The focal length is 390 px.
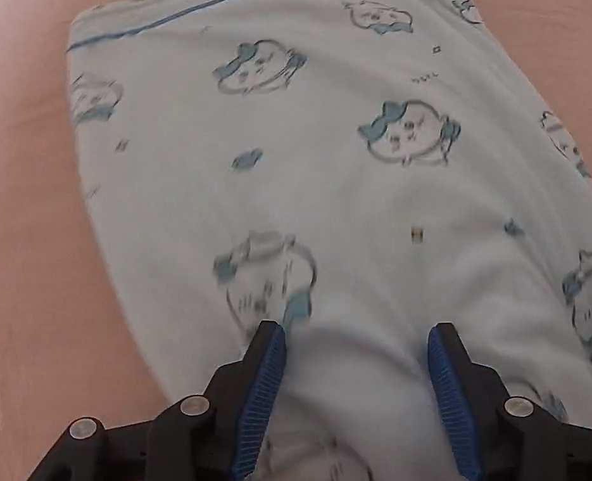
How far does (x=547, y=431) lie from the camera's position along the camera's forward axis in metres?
0.06

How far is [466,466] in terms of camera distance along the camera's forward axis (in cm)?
6.9

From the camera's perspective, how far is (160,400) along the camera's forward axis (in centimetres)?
14.9

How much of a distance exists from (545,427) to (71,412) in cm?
18.3

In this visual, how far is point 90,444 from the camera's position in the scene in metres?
0.07

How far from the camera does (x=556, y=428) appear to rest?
62 mm

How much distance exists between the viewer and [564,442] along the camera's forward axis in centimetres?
5.7

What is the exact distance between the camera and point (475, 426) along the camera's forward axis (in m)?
0.07

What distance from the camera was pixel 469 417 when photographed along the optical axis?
75 mm

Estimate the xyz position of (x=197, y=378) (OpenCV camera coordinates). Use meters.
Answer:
(-0.038, 0.051, 0.137)

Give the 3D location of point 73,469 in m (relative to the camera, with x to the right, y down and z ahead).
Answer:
(-0.048, 0.047, 0.061)
